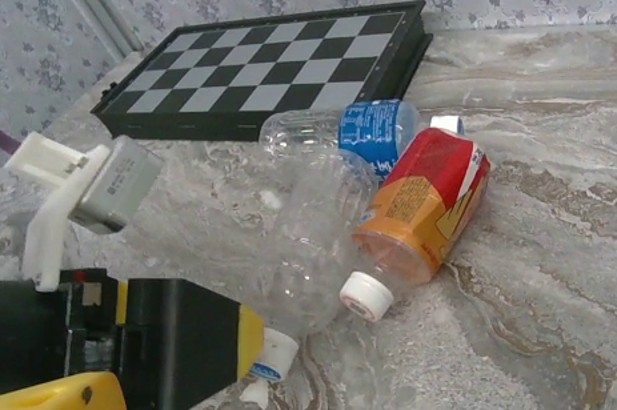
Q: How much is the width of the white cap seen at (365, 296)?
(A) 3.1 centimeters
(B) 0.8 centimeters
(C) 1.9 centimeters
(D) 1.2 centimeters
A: (A) 3.1 centimeters
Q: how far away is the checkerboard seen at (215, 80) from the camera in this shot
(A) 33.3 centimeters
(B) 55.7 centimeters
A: (B) 55.7 centimeters
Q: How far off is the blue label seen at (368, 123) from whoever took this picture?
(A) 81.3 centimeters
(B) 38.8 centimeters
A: (B) 38.8 centimeters
